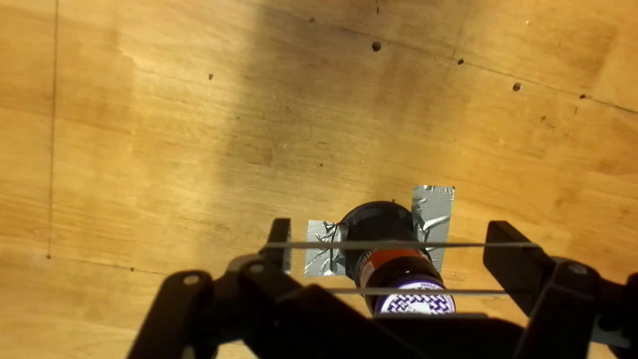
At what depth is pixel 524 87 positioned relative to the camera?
39.4 centimetres

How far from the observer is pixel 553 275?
4.38 inches

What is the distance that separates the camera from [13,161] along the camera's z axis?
0.372 m

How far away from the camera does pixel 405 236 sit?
1.278 feet

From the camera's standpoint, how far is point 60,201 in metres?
0.387

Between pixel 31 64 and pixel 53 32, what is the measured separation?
39 mm

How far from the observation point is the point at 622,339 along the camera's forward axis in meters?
0.113

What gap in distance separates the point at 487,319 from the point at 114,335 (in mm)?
468

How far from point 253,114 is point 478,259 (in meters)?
0.318

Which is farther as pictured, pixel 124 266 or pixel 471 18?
pixel 124 266

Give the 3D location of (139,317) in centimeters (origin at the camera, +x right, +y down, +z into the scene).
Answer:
(-21.3, 16.0, 43.0)

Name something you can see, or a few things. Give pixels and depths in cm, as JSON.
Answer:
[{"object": "elastic", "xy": [389, 244], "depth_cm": 34.5}]

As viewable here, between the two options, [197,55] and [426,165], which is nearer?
[197,55]

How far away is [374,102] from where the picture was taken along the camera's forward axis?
1.264 ft

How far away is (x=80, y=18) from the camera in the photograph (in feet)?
1.118

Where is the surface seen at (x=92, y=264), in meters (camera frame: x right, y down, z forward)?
(-0.254, 0.093, 0.408)

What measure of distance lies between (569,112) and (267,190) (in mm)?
345
